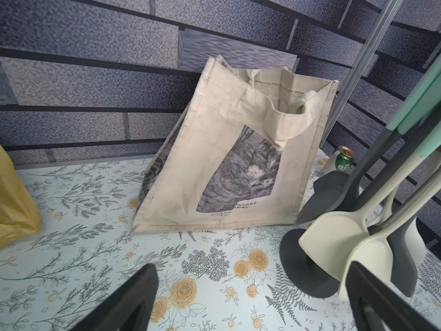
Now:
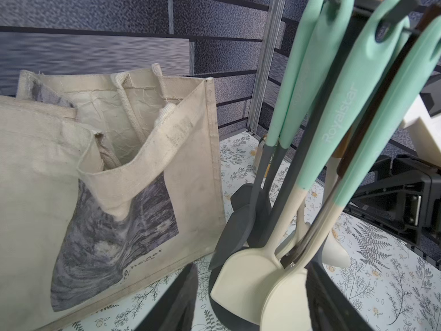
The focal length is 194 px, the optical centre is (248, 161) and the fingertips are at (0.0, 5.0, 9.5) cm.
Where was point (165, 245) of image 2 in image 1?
[259, 200]
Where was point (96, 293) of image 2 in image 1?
[219, 210]
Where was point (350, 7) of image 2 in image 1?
out of view
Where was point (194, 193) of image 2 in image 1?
[290, 167]
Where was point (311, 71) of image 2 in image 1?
out of view
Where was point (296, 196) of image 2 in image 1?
[410, 163]
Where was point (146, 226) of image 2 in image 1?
[260, 176]
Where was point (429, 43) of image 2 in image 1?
out of view
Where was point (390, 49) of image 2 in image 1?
out of view
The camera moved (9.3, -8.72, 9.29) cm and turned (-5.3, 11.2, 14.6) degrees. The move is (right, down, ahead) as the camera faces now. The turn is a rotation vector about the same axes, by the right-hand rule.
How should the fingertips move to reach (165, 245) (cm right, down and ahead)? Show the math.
Match in image 1: (259, 200)
Lens distortion: small
Without the rotation = (259, 200) rotated by (5.3, -11.2, -14.6) degrees = (229, 183)
Shift in x = 229 - 165 = 64 px
Pixels from centre = 229 - 248 = -19 px
Depth = (focal length * move right - pixels from centre * move ahead) / shift = (194 * 9.3 - (-19) * 9.29) / 64 = (1804.2 - (-176.51)) / 64 = 1980.71 / 64 = 30.9 cm
Right of the camera: about -13.3 cm
Down from the camera: about 12.6 cm
From the fingertips = (right, down, depth) - fingertips = (-13.3, 12.6, 30.9) - (0.0, 5.0, 9.5) = (-13.3, 7.6, 21.4) cm
Is that point where the fingertips would close? no
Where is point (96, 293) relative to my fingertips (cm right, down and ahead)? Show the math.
Match in image 1: (219, 210)
Lens distortion: small
Without the rotation = (219, 210) rotated by (5.3, -11.2, -14.6) degrees = (192, 204)
Shift in x = 192 - 96 = 96 px
Pixels from centre = 192 - 248 = -56 px
Depth = (focal length * move right - pixels from centre * move ahead) / shift = (194 * 9.3 - (-56) * 9.29) / 96 = (1804.2 - (-520.24)) / 96 = 2324.44 / 96 = 24.2 cm
Right of the camera: about -19.1 cm
Down from the camera: about 15.4 cm
From the fingertips = (right, down, depth) - fingertips = (-19.1, 15.4, 24.2) - (0.0, 5.0, 9.5) = (-19.1, 10.4, 14.7) cm
Is that point where the fingertips would close? no
